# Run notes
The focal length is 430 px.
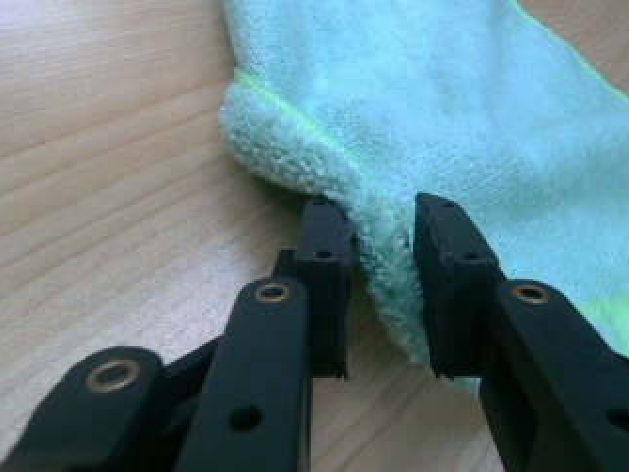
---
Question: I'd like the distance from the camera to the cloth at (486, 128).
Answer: Close to 6.2 in.

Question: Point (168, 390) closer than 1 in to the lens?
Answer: nope

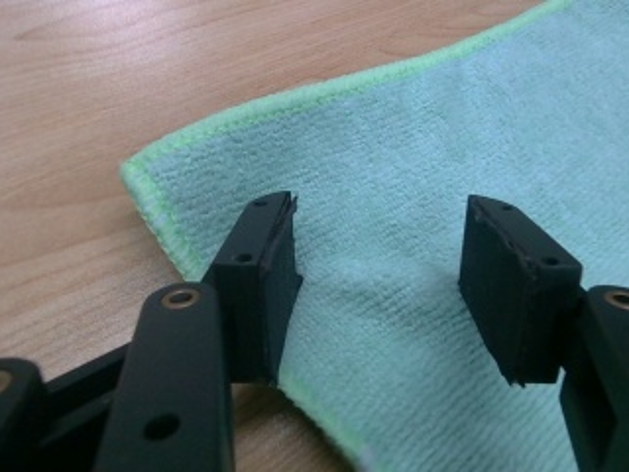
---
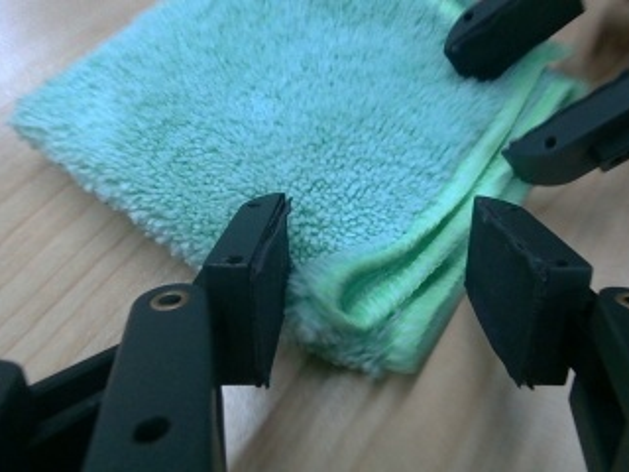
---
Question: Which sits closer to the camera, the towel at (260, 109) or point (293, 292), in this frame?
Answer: Looks like point (293, 292).

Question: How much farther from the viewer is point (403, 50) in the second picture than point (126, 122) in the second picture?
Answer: The gap is 1.2 in.

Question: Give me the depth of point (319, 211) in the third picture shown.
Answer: It's roughly 4.1 in from the lens.

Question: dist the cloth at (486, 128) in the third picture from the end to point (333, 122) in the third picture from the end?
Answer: roughly 2.5 in

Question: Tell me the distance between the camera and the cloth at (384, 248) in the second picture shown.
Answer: About 4.0 in from the camera.

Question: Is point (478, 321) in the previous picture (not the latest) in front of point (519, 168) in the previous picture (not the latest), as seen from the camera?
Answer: yep

